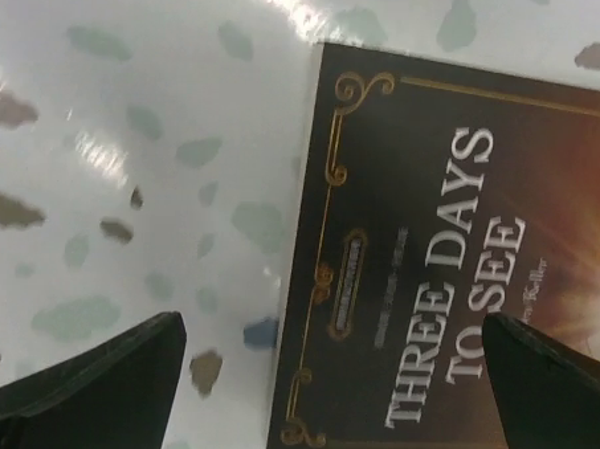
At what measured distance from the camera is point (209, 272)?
175mm

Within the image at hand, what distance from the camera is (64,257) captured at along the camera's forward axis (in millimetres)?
168

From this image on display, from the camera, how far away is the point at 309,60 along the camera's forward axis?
15.8 centimetres

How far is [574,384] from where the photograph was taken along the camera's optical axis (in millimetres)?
88

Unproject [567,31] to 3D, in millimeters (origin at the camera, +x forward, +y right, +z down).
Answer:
(163, 85, -61)

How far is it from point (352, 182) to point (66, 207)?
3.45 inches

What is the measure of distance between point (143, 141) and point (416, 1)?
9.1 cm

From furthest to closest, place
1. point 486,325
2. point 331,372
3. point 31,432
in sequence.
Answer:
point 331,372 → point 486,325 → point 31,432

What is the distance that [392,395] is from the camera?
0.188 metres

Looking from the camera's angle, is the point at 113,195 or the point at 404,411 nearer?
the point at 113,195

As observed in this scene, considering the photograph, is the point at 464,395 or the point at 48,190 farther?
the point at 464,395

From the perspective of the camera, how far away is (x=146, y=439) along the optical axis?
0.396ft

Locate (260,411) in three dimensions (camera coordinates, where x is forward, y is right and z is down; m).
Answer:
(0.194, -0.015, 0.071)

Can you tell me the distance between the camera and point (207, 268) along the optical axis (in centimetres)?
17.5

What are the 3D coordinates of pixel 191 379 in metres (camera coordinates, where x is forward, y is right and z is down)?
(0.187, -0.039, 0.056)

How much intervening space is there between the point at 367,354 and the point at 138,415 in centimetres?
8.8

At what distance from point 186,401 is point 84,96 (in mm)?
109

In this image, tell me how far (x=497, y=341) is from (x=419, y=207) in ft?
0.166

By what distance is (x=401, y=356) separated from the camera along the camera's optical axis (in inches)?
7.17

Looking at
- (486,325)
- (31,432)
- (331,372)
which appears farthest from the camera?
(331,372)

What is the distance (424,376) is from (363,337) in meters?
0.030

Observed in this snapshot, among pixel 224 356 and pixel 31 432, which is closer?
pixel 31 432

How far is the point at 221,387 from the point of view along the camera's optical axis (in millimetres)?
189
